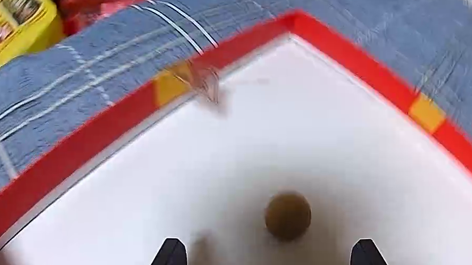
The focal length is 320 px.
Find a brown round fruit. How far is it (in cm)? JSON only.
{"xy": [288, 211], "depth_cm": 15.1}
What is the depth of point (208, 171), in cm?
16.4
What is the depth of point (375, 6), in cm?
32.0
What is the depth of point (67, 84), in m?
0.162
